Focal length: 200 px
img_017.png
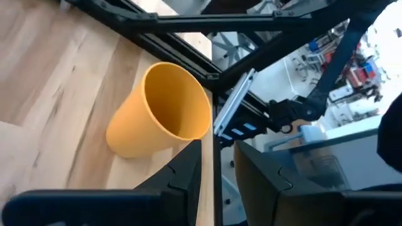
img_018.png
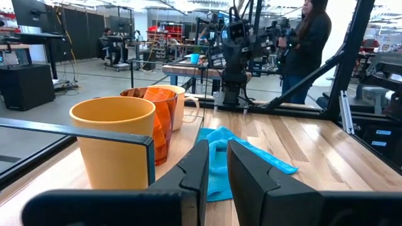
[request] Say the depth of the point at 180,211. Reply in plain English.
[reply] Approximately 3.5 centimetres.
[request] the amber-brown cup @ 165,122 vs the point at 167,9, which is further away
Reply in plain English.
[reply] Probably the point at 167,9.
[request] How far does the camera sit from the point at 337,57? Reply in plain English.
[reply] Around 66.4 centimetres.
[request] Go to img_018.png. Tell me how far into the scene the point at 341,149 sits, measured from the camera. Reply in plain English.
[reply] Around 52.8 centimetres.
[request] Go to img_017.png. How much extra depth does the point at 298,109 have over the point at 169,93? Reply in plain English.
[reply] 30.3 centimetres farther.
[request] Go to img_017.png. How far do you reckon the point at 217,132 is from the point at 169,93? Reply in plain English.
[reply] roughly 20.5 centimetres
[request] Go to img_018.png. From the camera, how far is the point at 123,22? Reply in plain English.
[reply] It's 479.7 centimetres away.
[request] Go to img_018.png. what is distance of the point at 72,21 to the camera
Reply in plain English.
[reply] That's 456.5 centimetres.
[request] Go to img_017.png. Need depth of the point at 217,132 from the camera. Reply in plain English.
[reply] 43.5 centimetres.
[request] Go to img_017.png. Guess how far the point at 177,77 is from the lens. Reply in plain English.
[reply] It's roughly 23.3 centimetres from the lens.
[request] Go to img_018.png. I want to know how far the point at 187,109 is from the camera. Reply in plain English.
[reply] Depth: 75.1 centimetres.
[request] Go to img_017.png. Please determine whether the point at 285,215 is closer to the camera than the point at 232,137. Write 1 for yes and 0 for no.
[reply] 1
